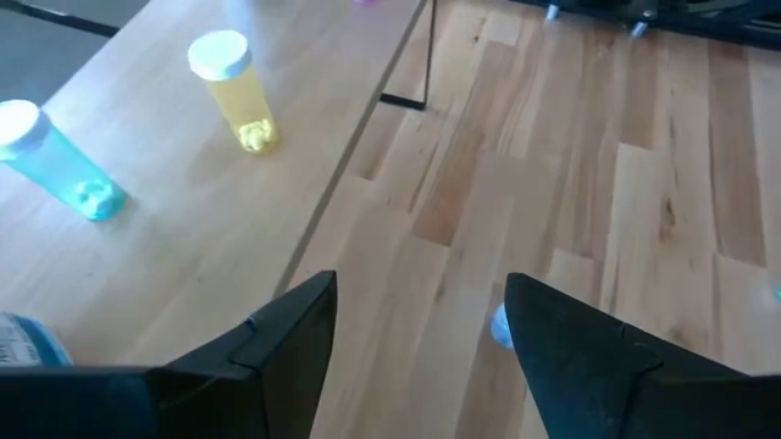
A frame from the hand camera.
Calculate the tool-frame translation, excluding approach, that aligns the gripper with the yellow bottle located at (217, 54).

Aligning the claw with the yellow bottle located at (217, 54) in the tool frame takes 89 mm to the left and 66 mm up.

would 40 mm of forward travel leave the gripper short of the yellow bottle located at (217, 54)
Yes or no?

yes

